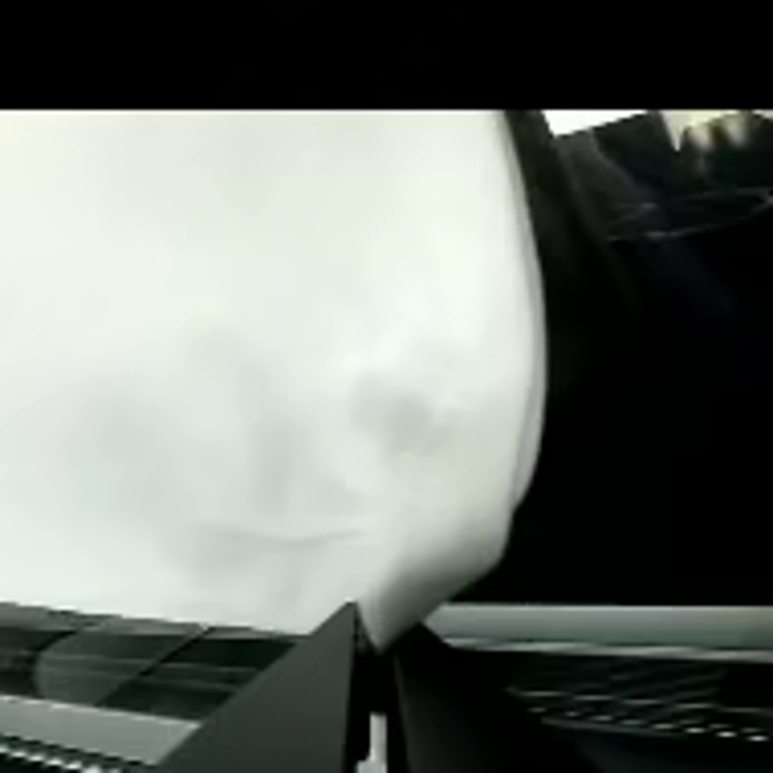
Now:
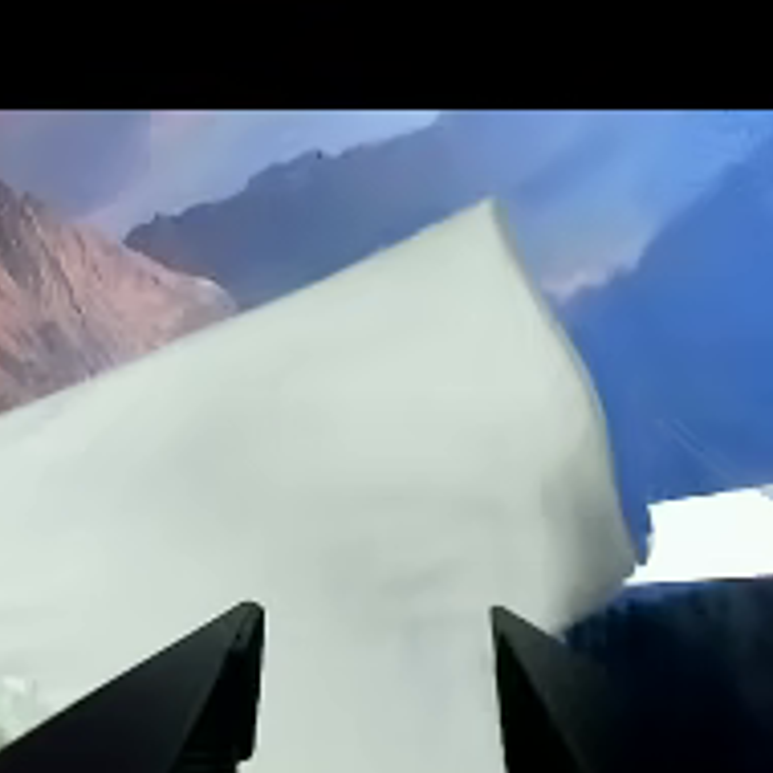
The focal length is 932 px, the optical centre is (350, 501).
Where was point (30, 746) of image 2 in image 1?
on the gripper
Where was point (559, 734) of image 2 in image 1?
on the gripper
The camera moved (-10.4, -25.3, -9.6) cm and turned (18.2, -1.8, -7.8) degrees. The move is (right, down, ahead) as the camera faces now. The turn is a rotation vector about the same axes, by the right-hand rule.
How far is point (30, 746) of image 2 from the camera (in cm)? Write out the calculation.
Same point in image 1: it moves with the camera, so can't triangulate
Depth ≈ 14.3 cm
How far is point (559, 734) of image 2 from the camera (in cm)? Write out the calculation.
Same point in image 1: it moves with the camera, so can't triangulate
Depth ≈ 13.7 cm
